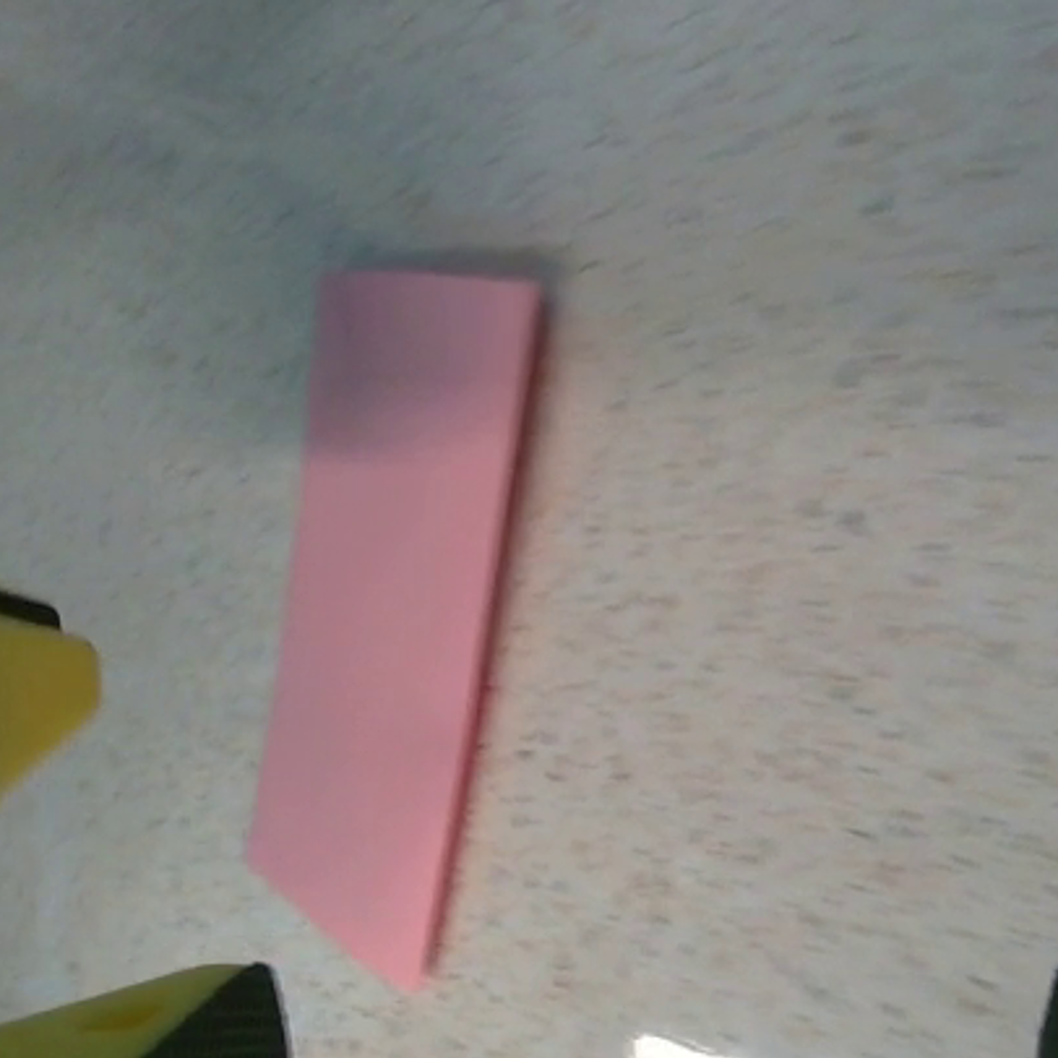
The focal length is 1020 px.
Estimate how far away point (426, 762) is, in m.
0.299
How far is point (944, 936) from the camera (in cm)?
21.2
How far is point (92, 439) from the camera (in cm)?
41.1
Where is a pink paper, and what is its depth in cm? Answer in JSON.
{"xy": [420, 379], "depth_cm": 30.2}
